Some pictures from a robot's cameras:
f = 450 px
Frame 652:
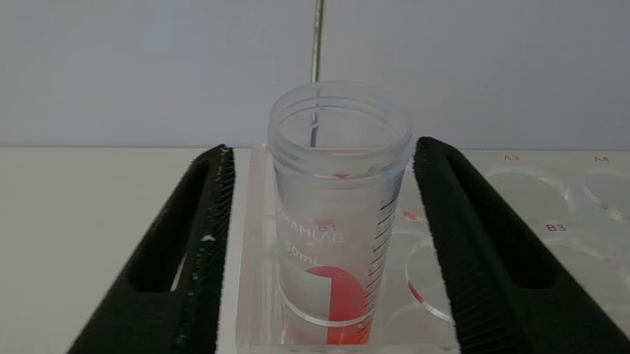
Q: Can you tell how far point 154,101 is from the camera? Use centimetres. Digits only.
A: 26.2
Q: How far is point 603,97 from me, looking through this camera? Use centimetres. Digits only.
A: 28.4
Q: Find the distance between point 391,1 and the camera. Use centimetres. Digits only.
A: 23.5
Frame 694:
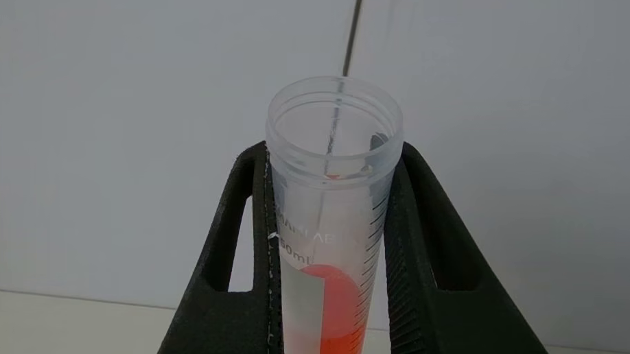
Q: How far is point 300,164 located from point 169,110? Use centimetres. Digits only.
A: 21.8
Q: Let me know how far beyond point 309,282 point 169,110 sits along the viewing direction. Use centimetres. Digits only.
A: 17.1
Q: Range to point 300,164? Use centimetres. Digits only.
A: 10.5
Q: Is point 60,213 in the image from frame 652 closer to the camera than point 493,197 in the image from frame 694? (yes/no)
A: yes
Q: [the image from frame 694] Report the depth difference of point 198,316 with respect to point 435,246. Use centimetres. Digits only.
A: -2.4
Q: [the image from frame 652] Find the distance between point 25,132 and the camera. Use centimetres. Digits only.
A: 26.9
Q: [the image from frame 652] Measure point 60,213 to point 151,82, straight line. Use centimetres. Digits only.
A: 8.8
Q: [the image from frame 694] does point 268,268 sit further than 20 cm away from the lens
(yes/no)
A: no
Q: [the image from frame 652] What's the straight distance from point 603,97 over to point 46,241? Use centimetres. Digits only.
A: 33.0
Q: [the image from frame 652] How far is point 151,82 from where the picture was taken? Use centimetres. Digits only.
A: 25.3
